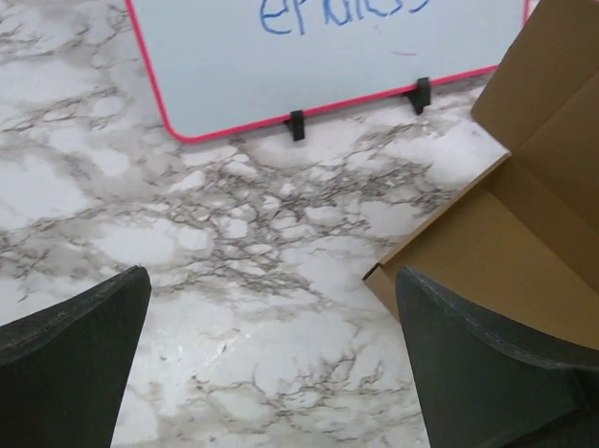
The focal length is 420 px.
Must the jaws be moved left so they line up with the cardboard located at column 560, row 242?
(1) No (2) Yes
1
how much left or right till im lined up with the whiteboard located at column 258, row 53
(1) left: 0.023 metres (2) right: 0.023 metres
1
